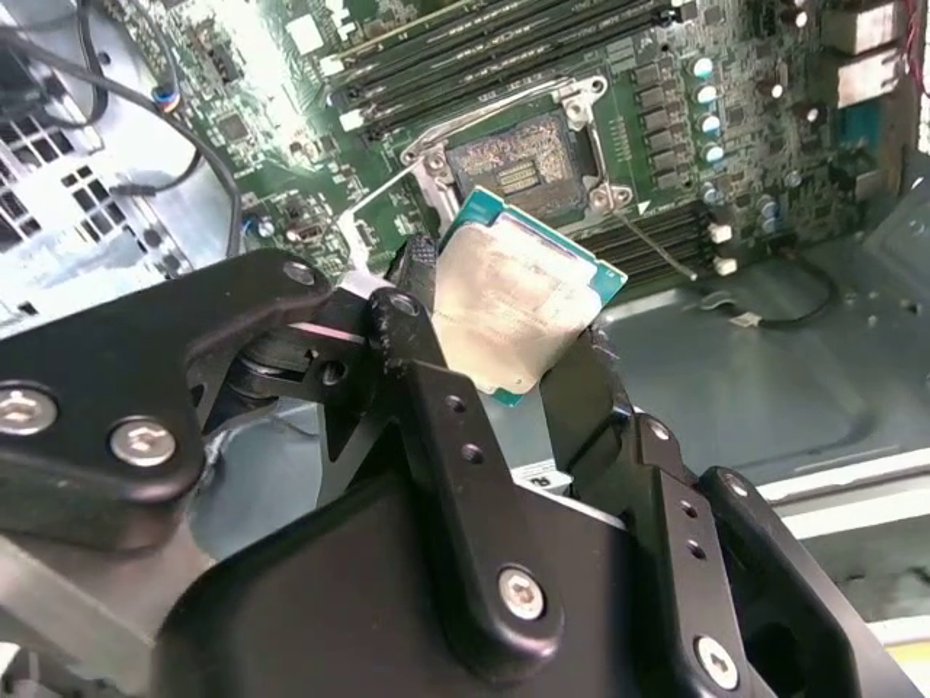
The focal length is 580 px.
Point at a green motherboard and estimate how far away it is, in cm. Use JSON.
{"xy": [660, 117], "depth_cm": 26.6}
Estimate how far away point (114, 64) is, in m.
0.272
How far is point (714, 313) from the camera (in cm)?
30.2
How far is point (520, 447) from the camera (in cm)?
27.4
